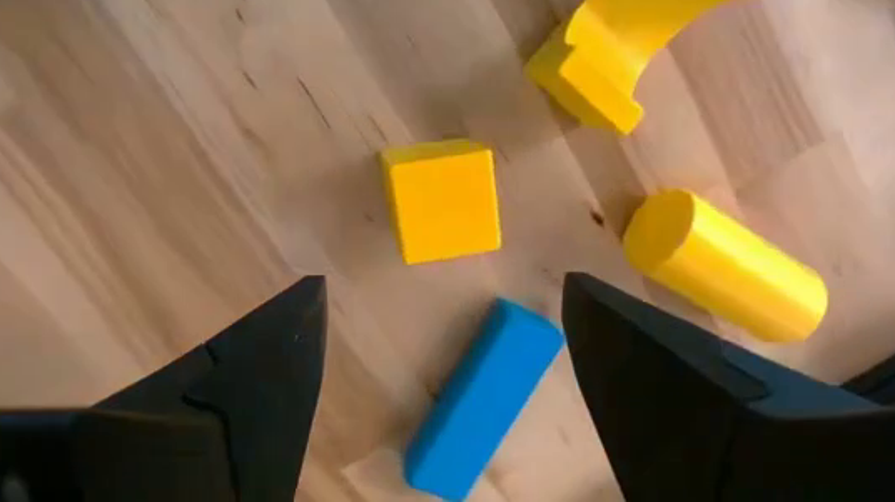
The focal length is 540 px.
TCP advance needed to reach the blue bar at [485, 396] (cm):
5.9
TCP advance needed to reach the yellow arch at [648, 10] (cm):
7.8
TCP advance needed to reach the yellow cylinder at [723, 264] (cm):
5.6
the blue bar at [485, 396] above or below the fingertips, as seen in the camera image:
below
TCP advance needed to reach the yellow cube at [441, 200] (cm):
4.7
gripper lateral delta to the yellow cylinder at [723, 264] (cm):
9.2 right
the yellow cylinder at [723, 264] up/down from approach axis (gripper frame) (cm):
2.1 down
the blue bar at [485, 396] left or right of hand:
right
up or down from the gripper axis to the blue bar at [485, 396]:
down
